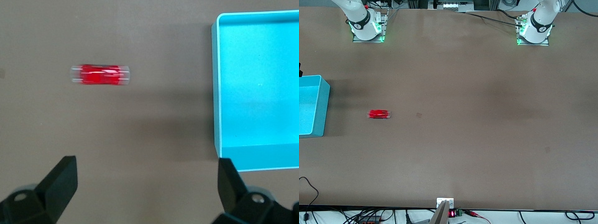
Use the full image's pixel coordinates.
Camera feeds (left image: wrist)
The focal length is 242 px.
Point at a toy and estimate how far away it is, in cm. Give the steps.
Position in the image: (100, 75)
Edges: (71, 74), (129, 74)
Span in pixels = 129 - 71 = 58 px
Physical span ~ 13.6 cm
Distance = focal length * physical span / span in pixels = 242 * 13.6 / 58 = 56.7 cm
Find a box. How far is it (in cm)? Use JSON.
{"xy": [276, 13], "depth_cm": 46.7}
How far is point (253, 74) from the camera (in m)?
0.57
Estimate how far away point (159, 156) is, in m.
0.59
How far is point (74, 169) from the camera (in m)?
0.14
